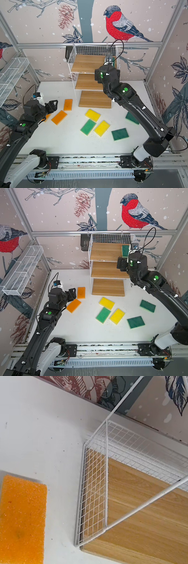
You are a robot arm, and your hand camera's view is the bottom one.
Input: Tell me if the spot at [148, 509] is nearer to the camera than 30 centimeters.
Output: no
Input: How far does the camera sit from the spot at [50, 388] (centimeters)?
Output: Roughly 52.9 centimeters from the viewpoint.
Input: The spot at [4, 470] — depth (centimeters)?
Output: 37.6 centimeters or so.
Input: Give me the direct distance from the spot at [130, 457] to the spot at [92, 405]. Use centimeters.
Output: Close to 14.2 centimeters.
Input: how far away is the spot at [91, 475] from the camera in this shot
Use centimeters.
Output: Close to 44.9 centimeters.
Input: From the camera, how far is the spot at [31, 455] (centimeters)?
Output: Its depth is about 41.6 centimeters.
